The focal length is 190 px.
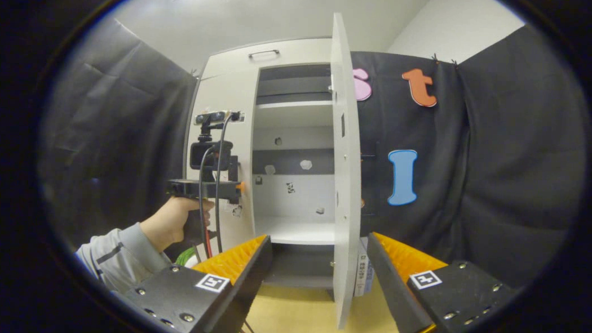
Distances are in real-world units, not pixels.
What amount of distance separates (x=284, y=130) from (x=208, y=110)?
11.99 inches

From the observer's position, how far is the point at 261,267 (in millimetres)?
115

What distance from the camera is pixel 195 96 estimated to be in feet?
1.651

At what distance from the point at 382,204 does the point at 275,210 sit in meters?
0.419

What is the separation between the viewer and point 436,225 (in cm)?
56.1

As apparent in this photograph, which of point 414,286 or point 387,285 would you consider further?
point 387,285

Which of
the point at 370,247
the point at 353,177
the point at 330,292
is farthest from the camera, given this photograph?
the point at 330,292

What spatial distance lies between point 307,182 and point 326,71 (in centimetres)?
46.7

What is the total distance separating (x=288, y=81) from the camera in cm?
60.3

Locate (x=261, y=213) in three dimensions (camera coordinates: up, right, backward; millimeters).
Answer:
(-216, -143, -708)

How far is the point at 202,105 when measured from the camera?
502mm

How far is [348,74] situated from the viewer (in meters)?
0.211

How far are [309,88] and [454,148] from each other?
0.671 metres

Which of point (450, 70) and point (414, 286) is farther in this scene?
point (450, 70)

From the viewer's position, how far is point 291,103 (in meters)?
0.486

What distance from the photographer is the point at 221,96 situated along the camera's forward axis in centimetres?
49.8

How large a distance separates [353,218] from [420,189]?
0.575 metres

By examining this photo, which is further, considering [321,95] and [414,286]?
[321,95]

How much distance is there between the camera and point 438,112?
57.3cm

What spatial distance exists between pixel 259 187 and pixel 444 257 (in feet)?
3.171

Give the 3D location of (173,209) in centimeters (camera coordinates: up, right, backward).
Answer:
(-7.3, -18.4, -21.6)

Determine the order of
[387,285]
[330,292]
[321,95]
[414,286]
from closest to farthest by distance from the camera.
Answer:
[414,286]
[387,285]
[330,292]
[321,95]

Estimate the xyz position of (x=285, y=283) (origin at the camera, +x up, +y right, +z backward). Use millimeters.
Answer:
(-437, -49, -478)
